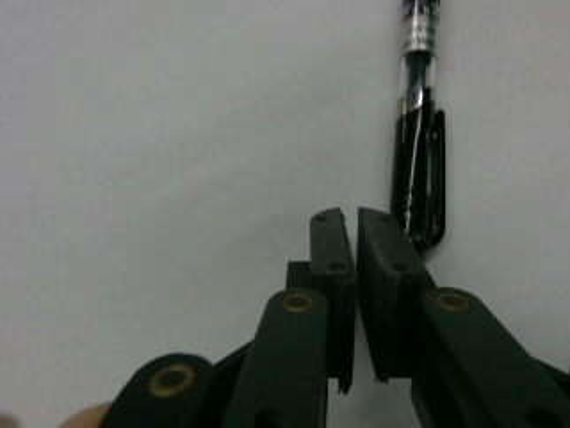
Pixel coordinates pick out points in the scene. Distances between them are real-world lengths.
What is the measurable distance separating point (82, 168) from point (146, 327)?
64mm

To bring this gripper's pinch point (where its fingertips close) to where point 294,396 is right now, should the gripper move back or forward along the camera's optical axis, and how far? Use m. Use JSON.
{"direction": "back", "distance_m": 0.062}

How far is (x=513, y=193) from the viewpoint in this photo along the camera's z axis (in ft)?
0.358

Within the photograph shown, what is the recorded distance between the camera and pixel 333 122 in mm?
129

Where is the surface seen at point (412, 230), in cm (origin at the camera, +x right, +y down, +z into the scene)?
(3.8, 0.5, 11.3)

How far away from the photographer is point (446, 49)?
12.5 cm

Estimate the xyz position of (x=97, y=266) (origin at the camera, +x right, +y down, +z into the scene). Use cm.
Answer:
(-6.4, 1.8, 13.8)

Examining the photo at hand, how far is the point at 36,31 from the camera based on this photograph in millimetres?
171

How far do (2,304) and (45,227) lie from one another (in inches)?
1.15

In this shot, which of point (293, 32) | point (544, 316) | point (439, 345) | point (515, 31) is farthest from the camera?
point (293, 32)

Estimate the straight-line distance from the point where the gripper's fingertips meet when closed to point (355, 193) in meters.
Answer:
0.017

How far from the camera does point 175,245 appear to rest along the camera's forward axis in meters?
0.132

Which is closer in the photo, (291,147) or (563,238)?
(563,238)

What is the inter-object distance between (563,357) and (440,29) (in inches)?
4.27

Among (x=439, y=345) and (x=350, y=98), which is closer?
(x=439, y=345)

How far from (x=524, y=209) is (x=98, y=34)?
17.1 centimetres

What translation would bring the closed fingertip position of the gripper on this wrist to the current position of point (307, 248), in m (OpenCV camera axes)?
(-0.013, 0.003, 0.009)

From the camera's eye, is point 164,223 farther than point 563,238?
Yes

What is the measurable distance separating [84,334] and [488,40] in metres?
0.165

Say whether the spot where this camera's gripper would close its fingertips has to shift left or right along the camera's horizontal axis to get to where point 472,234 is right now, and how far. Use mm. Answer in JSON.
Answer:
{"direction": "right", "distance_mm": 36}

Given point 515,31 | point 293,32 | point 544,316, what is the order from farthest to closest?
1. point 293,32
2. point 515,31
3. point 544,316

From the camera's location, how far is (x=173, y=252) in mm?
132

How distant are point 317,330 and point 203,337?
7.0cm

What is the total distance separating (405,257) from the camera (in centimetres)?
7.6

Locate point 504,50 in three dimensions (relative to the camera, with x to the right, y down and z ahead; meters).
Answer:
(0.072, -0.053, 0.120)

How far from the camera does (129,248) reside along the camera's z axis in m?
0.136

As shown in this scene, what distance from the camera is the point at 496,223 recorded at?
0.356 feet
